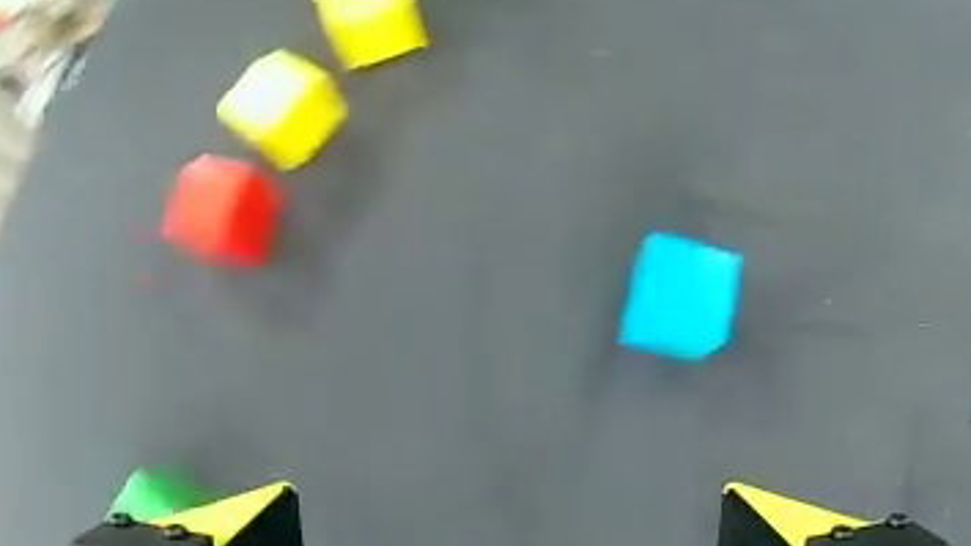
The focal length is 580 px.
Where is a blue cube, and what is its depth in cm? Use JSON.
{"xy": [681, 311], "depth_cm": 17.3}
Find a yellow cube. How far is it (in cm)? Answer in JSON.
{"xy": [368, 9], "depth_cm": 20.9}
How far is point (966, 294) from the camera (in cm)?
20.1
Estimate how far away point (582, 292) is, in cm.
20.6
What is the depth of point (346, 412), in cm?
19.6
